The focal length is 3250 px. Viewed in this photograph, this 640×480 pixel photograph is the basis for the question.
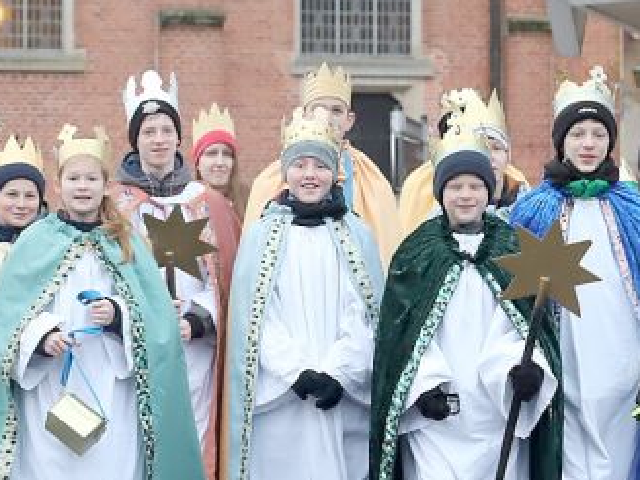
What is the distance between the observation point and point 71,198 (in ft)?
38.1

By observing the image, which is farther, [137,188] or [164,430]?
[137,188]

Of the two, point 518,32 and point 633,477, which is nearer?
point 633,477

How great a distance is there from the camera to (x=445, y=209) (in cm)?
1142

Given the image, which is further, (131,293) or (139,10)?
(139,10)

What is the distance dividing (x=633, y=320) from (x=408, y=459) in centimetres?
100

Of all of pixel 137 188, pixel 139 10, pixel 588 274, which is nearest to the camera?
pixel 588 274

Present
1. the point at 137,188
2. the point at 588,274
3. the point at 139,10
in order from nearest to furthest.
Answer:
the point at 588,274 < the point at 137,188 < the point at 139,10

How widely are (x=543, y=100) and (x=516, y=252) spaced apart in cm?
2974

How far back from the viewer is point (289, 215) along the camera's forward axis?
38.6 feet

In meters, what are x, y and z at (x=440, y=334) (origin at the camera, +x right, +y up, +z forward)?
(0.41, -0.33, 11.22)

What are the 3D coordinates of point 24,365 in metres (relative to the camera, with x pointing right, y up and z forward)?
(-1.03, -0.44, 11.34)

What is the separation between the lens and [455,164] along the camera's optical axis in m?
11.3

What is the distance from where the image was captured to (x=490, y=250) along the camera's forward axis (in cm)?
1124

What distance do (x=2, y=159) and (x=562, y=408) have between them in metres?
2.51

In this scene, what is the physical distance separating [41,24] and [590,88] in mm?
28586

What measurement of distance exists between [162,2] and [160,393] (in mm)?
28622

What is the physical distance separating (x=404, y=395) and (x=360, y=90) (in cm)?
2990

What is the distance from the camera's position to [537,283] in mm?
11023

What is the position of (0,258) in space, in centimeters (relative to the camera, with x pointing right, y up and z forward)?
(-122, -7, 1248)

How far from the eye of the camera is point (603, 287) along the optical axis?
38.0 feet

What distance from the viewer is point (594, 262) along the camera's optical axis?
1163cm

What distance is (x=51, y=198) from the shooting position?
37.9 metres
